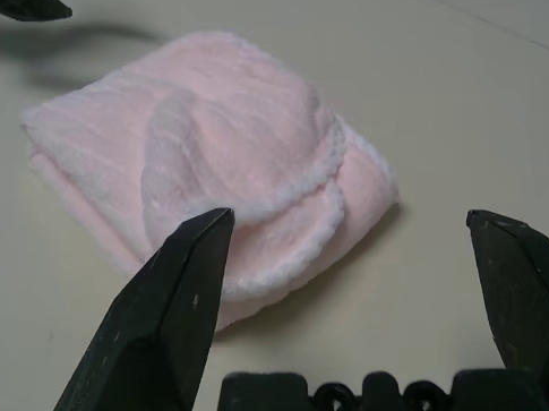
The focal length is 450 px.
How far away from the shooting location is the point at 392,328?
0.182m

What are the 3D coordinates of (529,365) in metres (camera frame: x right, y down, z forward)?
(0.050, 0.031, 0.085)

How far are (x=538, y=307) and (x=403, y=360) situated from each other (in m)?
0.099

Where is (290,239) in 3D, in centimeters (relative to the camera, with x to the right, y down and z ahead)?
(0.7, 1.4, 18.0)

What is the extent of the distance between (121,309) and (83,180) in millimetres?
129

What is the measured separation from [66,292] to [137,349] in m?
0.128

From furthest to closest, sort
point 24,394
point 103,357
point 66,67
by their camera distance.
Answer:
point 66,67 > point 24,394 > point 103,357

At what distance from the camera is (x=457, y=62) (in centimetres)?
34.9

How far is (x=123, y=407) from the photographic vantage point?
7.5 centimetres

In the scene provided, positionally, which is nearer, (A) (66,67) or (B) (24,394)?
(B) (24,394)

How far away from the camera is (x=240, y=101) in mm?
221

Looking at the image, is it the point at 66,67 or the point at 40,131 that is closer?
the point at 40,131

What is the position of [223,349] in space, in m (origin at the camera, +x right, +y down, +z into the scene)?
(-0.019, 0.055, 0.175)

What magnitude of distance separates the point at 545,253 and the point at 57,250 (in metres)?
0.190

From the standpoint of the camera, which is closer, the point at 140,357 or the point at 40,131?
the point at 140,357

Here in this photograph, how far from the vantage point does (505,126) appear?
29.0 centimetres

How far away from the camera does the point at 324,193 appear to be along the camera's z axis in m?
0.195

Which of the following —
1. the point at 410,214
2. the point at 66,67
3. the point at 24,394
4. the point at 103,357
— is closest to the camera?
the point at 103,357

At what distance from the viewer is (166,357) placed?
82mm

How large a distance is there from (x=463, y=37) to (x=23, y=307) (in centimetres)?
38.4

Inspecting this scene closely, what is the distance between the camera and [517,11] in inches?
17.18

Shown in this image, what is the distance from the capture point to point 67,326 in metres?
0.179

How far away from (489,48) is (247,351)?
13.35 inches
